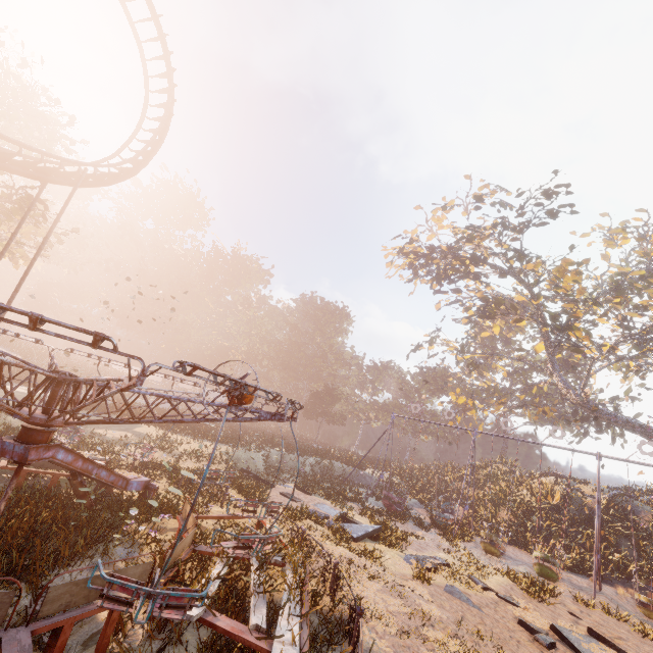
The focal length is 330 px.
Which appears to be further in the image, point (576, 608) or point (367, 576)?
point (576, 608)

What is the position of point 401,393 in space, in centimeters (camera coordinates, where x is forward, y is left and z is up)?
(5981, -1374, -1224)

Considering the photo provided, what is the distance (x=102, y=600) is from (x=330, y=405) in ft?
151

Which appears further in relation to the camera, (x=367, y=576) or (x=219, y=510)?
(x=219, y=510)

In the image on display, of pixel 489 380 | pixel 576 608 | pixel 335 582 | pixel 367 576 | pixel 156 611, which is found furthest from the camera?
pixel 489 380

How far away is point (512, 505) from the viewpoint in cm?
2267

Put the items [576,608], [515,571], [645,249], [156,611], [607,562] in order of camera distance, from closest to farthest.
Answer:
1. [156,611]
2. [576,608]
3. [515,571]
4. [607,562]
5. [645,249]

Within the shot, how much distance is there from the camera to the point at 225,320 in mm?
73125

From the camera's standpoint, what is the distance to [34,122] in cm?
2217

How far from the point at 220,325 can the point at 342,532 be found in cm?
6318

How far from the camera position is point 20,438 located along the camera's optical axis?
6.22m

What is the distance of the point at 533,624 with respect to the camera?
9.66 meters

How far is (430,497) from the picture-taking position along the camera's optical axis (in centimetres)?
2869

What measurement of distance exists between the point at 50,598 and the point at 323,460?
27988 mm

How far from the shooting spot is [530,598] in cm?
1213

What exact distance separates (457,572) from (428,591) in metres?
3.23

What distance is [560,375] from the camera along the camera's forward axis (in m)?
28.2

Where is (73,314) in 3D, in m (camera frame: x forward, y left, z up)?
(56.97, 44.06, 2.05)

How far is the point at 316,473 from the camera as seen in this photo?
85.6ft

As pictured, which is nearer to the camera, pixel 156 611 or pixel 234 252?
pixel 156 611

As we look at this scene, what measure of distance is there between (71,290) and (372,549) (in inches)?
2638

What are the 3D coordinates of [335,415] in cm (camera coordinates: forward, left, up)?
(4728, -126, -1293)

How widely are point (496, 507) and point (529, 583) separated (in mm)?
11925
